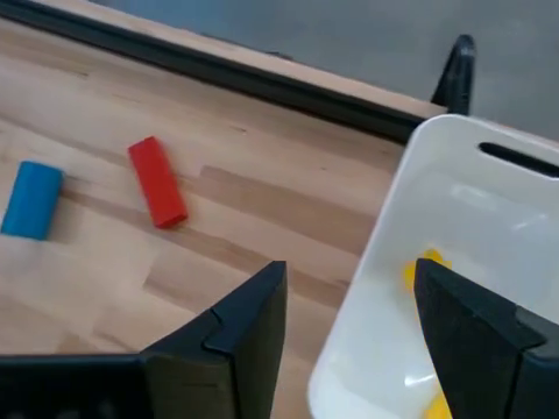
From the viewpoint of this photo, the point at (499,36) is 1.197 m away.
Comparing the point at (132,100) and the point at (260,335), the more distant object is the point at (132,100).
The camera sees the point at (150,137) at a depth of 0.334 m.
